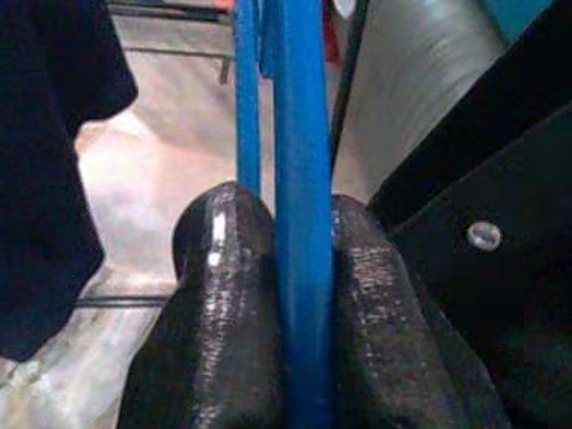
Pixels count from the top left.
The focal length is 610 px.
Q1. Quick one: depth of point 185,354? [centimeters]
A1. 6.0

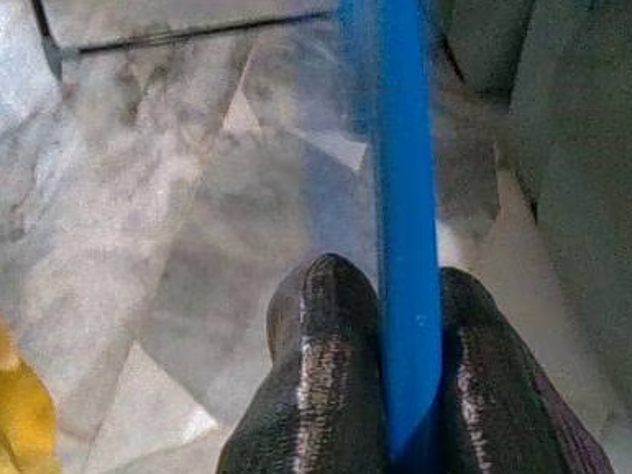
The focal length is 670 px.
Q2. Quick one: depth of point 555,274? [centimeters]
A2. 98.0

